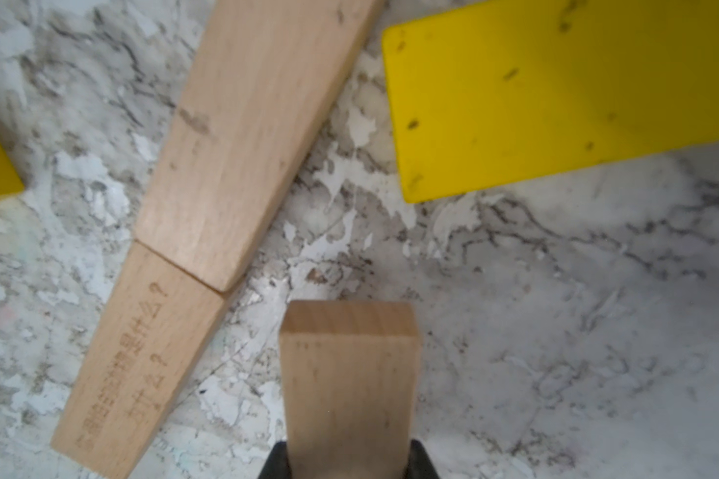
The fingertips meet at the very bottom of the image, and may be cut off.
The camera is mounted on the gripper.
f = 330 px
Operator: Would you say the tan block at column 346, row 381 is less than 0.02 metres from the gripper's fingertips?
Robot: No
